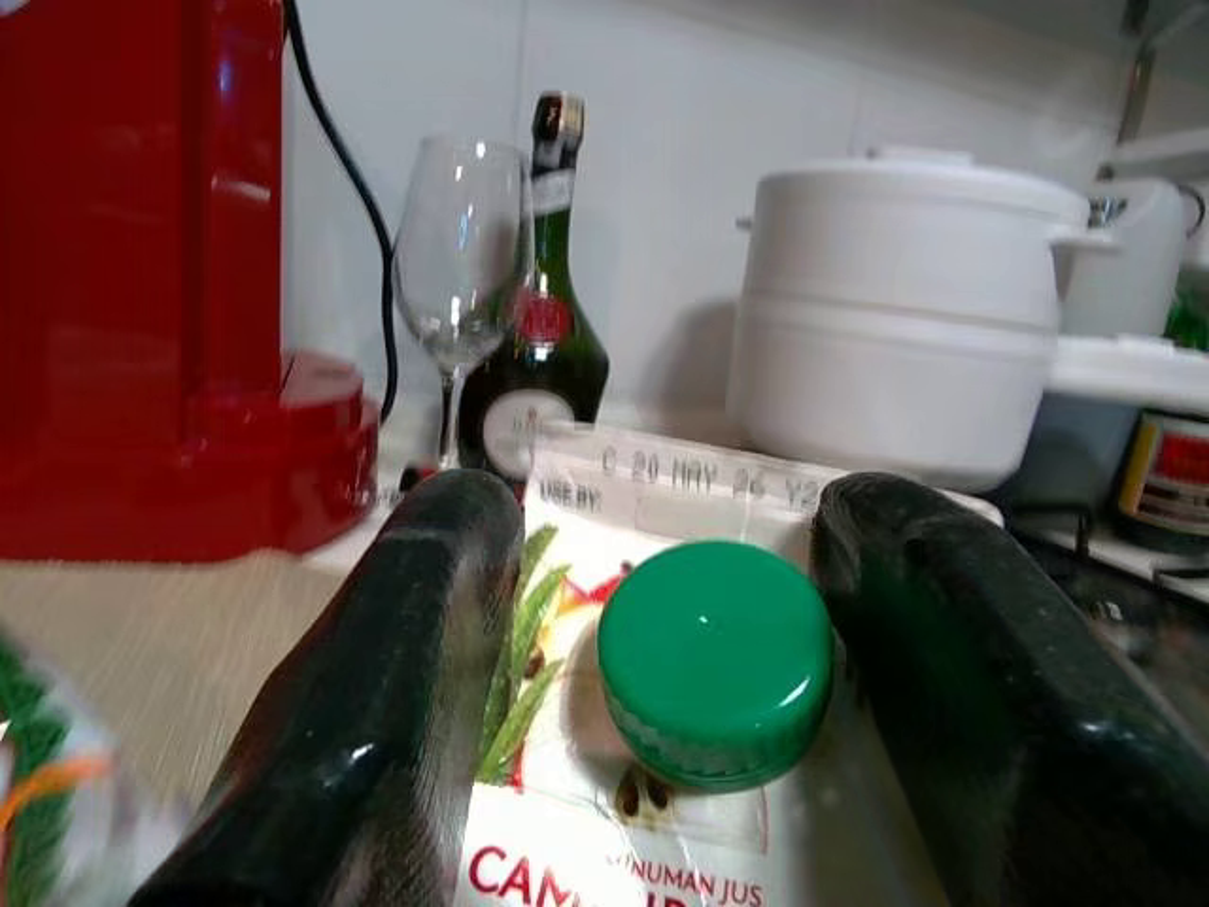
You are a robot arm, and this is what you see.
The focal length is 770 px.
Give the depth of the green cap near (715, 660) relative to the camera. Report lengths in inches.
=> It's roughly 3.2 inches from the lens.
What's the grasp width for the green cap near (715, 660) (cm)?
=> Approximately 2.5 centimetres.
